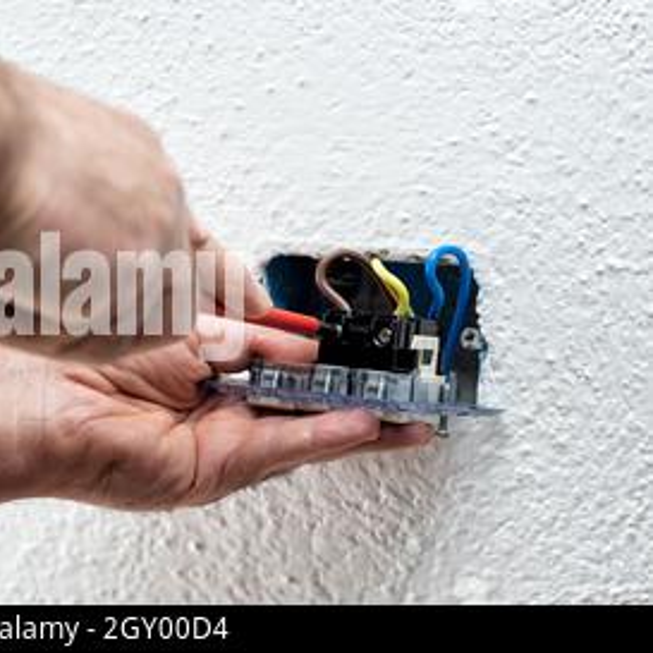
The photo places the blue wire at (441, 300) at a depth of 92.8 cm.
